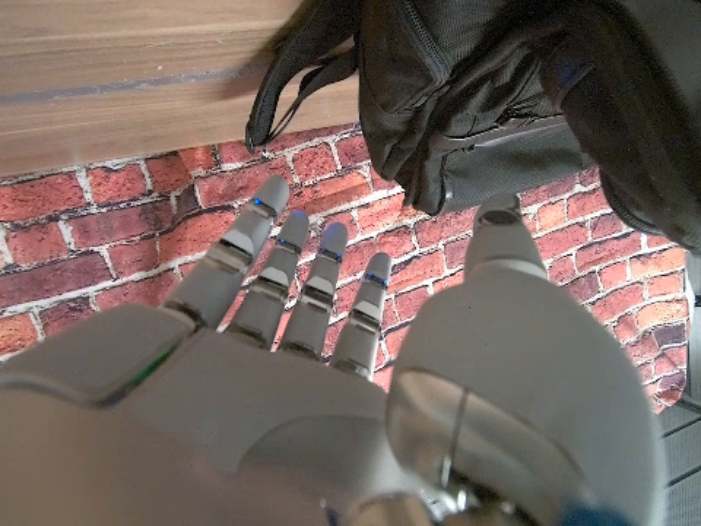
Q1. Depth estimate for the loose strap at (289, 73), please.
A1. 360mm

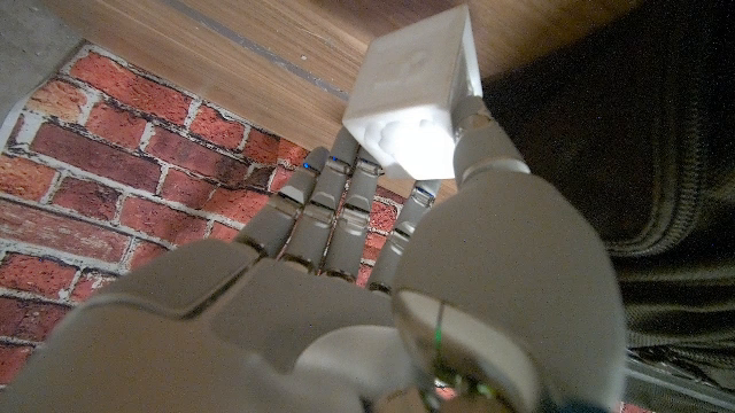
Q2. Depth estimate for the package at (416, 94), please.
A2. 103mm

